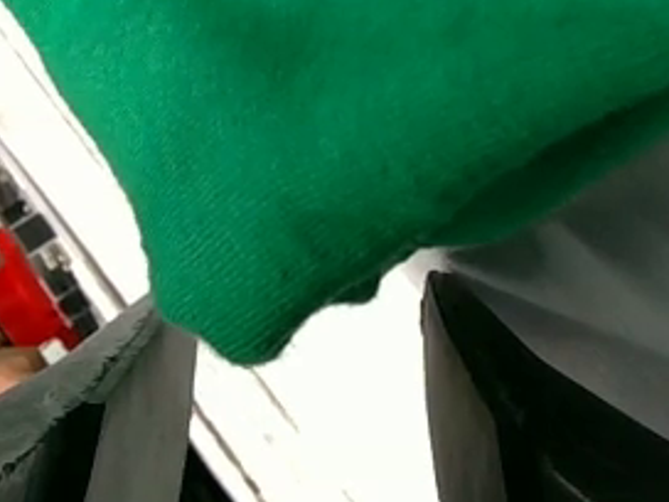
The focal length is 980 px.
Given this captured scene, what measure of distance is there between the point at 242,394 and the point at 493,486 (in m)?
0.36

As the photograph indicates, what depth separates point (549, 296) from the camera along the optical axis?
0.412ft

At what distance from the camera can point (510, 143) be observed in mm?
70

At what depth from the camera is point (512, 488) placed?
0.248 feet

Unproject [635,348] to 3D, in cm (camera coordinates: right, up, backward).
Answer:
(3.5, -1.1, -11.3)

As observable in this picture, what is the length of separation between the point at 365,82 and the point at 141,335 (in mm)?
53

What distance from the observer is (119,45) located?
0.315 feet

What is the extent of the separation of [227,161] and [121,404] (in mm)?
29

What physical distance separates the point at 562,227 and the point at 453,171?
0.137 ft

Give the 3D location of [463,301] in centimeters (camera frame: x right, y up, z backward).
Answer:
(1.7, -0.7, -13.1)

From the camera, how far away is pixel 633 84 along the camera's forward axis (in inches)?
2.40

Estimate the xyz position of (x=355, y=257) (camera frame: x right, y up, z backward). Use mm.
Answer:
(2, 0, -82)

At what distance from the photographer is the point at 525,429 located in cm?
8.9

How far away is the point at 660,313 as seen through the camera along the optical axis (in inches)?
4.08

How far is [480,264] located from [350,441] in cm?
17.3

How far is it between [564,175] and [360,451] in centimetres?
22.5

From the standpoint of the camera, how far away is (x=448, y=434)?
112 millimetres

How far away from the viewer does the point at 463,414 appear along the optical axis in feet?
0.33
